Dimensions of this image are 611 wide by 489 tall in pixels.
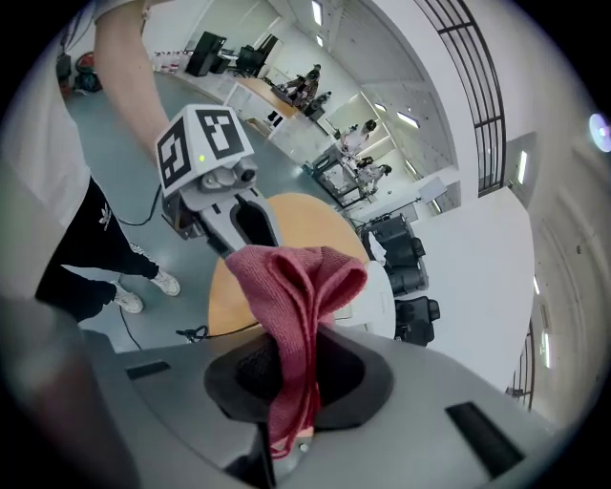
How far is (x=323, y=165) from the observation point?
8.631ft

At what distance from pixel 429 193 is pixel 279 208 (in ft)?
7.934

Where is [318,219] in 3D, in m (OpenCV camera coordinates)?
(0.072, -0.146, 0.633)

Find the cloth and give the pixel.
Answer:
[291, 297]

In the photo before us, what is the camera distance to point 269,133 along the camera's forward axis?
6.633 feet

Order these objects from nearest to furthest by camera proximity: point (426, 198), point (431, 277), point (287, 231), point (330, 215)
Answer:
point (287, 231) → point (330, 215) → point (426, 198) → point (431, 277)

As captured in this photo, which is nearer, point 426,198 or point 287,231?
point 287,231

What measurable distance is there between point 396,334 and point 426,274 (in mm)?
1089

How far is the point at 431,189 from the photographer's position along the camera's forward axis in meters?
1.622

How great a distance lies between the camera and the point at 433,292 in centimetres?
206.4

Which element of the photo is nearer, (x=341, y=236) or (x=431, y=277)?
(x=341, y=236)

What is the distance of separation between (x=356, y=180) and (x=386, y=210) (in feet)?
2.937

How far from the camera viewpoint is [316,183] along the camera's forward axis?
2.530 meters

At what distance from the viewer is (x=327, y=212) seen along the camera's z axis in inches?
28.50

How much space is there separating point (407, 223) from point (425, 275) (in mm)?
956

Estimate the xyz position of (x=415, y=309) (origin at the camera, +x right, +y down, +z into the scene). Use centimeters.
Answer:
(181.7, 92.6, 187.4)

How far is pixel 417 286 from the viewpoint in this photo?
6.214ft

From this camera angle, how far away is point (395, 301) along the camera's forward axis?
215.9cm
